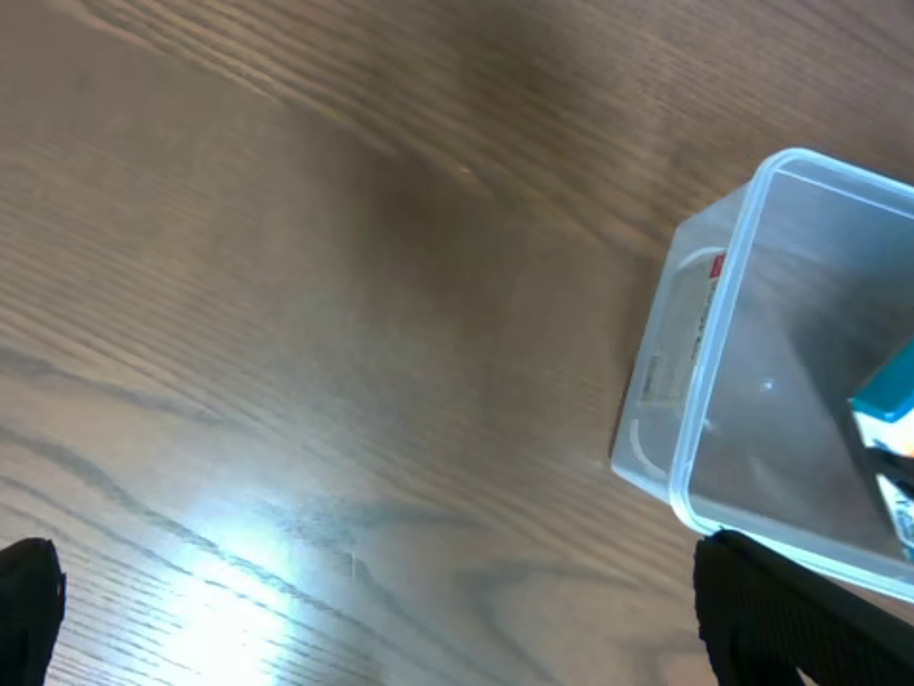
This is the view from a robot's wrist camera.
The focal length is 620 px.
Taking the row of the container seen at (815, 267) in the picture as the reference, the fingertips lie below it.
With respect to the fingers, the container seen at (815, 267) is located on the right.
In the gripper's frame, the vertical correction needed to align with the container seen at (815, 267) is 0.056 m down.
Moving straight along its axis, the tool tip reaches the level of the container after 0.302 m.
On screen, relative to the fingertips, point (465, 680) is lower.
